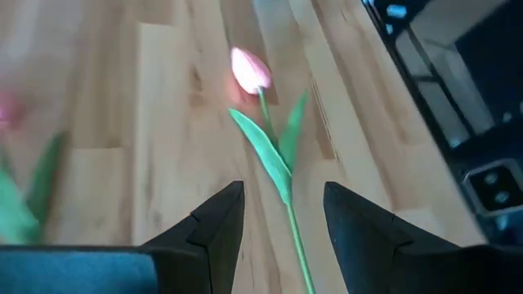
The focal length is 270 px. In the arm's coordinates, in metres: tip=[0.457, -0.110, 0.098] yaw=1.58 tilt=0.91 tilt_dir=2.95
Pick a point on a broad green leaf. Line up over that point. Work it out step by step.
Broad green leaf: pixel (41, 188)
Where the gripper would land: (242, 244)
Error right in the image ≈ -0.141 m
Error up in the image ≈ 0.029 m
Image right, in the arm's axes = (cos(yaw), sin(yaw)) = (cos(1.58), sin(1.58)) = (-0.009, 1.000)
Image up, in the arm's axes = (-sin(yaw), cos(yaw)) = (-1.000, -0.009)
Move = error right · image right + error up · image up = -0.141 · (-0.009, 1.000) + 0.029 · (-1.000, -0.009) = (-0.028, -0.141) m
New position = tip + move = (0.457, -0.110) + (-0.028, -0.141) = (0.429, -0.251) m
Distance to move = √((-0.028)² + (-0.141)²) = 0.144 m
Lined up before moving (within 0.02 m)? 0.144 ≥ 0.02, so no
